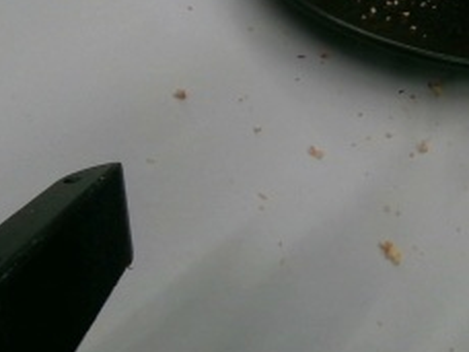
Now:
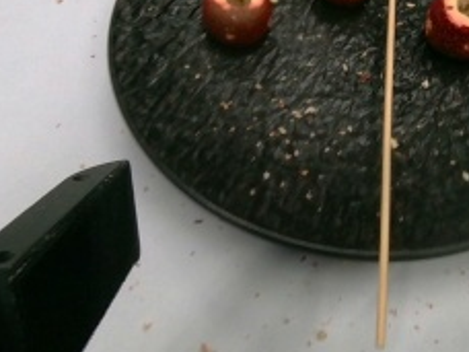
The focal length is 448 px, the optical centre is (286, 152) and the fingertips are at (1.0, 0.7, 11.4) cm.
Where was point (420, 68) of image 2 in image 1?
out of view
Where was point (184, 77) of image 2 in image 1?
out of view
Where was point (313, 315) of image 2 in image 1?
[413, 134]
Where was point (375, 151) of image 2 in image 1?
[465, 9]
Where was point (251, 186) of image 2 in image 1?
[362, 13]
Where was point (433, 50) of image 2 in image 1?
out of view
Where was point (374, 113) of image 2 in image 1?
out of view
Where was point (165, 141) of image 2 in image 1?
out of view
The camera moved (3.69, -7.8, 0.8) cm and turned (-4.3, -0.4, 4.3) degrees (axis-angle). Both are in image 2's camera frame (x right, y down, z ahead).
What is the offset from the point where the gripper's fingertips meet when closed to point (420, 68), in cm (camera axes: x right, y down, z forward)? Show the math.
In image 1: out of view, so can't triangulate
Depth by eye ≈ 19.3 cm
Right of the camera = (x − centre x) × depth / focal length = (420 − 286) × 19.3 / 448 = 5.8 cm
Down from the camera = (y − centre y) × depth / focal length = (68 − 152) × 19.3 / 448 = -3.6 cm
Offset = (right, down, depth) − fingertips = (5.8, -3.6, 19.3) − (1.0, 0.7, 11.4) = (4.8, -4.3, 7.9) cm
Between the fingers? no
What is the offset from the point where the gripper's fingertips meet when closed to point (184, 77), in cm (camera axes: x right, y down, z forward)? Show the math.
In image 1: out of view, so can't triangulate
Depth by eye ≈ 18.1 cm
Right of the camera = (x − centre x) × depth / focal length = (184 − 286) × 18.1 / 448 = -4.1 cm
Down from the camera = (y − centre y) × depth / focal length = (77 − 152) × 18.1 / 448 = -3.0 cm
Offset = (right, down, depth) − fingertips = (-4.1, -3.0, 18.1) − (1.0, 0.7, 11.4) = (-5.1, -3.7, 6.7) cm
Between the fingers? no
